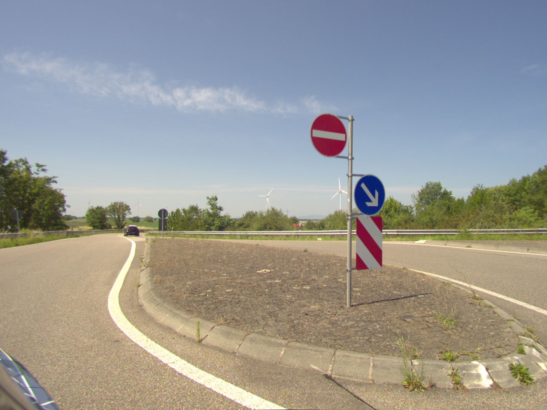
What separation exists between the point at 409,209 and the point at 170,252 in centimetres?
5933

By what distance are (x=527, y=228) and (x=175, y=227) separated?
47253 mm

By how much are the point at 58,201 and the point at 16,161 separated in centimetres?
1601

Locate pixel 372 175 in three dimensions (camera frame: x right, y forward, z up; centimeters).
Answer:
(146, 492, 43)

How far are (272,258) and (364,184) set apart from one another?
527 centimetres

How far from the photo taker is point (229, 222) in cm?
4566

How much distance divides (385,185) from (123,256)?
36.3ft

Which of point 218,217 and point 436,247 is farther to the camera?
point 218,217

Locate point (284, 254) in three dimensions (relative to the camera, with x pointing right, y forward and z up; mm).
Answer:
(346, 10431, -1476)

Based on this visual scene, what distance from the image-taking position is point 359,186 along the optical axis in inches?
189

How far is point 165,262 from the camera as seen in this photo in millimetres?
9728

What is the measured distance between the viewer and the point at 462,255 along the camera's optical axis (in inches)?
426

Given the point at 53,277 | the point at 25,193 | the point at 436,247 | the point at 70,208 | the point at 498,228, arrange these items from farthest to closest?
the point at 70,208
the point at 25,193
the point at 498,228
the point at 436,247
the point at 53,277

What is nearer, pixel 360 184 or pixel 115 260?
pixel 360 184

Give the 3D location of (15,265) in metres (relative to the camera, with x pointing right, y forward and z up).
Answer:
(-7.86, 10.84, -1.79)

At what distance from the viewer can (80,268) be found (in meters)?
9.81

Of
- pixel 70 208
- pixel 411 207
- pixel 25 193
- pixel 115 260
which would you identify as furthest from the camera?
pixel 411 207

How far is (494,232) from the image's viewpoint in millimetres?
19750

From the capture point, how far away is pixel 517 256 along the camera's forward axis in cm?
1013

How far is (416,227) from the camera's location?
26060mm

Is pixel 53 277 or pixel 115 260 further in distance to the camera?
pixel 115 260

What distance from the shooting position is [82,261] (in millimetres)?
11640

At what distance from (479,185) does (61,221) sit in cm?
6745
